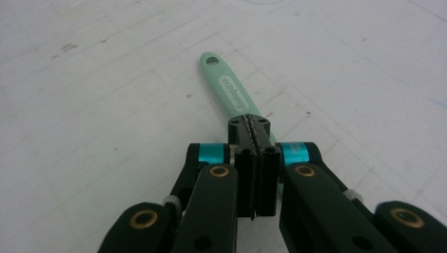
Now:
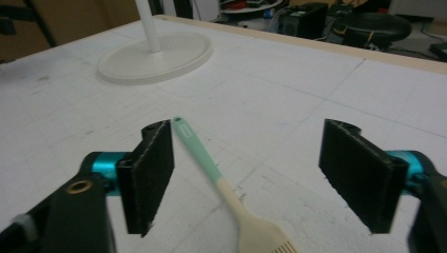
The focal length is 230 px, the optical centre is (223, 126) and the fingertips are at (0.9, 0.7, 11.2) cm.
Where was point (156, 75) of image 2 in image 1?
out of view
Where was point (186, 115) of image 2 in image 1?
[255, 45]
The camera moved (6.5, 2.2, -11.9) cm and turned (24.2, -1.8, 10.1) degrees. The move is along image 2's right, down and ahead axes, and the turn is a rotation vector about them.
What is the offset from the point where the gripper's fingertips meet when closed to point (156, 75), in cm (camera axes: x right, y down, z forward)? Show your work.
Same point in image 1: out of view, so can't triangulate
Depth by eye ≈ 33.9 cm
Right of the camera = (x - centre x) * depth / focal length = (156 - 223) * 33.9 / 230 = -9.9 cm
Down from the camera = (y - centre y) * depth / focal length = (75 - 126) * 33.9 / 230 = -7.5 cm
From the fingertips = (right, down, depth) - fingertips = (-9.9, -7.5, 33.9) - (0.9, 0.7, 11.2) = (-10.8, -8.2, 22.7) cm
Would the fingertips close on that exact spot? no
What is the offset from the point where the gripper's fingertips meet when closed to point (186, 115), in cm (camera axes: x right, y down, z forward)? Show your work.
Same point in image 1: (255, 45)
Lens distortion: small
Without the rotation = (255, 45) rotated by (-24.2, 1.8, -10.1) degrees = (255, 140)
Parallax in x = 255 - 186 = 69 px
Pixels from centre = 255 - 223 = 32 px
Depth = (focal length * move right - pixels from centre * move ahead) / parallax = (230 * 6.5 - 32 * (-11.9)) / 69 = (1495 - (-380.8)) / 69 = 1875.8 / 69 = 27.2 cm
Right of the camera = (x - centre x) * depth / focal length = (186 - 223) * 27.2 / 230 = -4.4 cm
Down from the camera = (y - centre y) * depth / focal length = (115 - 126) * 27.2 / 230 = -1.3 cm
From the fingertips = (right, down, depth) - fingertips = (-4.4, -1.3, 27.2) - (0.9, 0.7, 11.2) = (-5.3, -2.0, 16.0) cm
Would the fingertips close on that exact spot? no
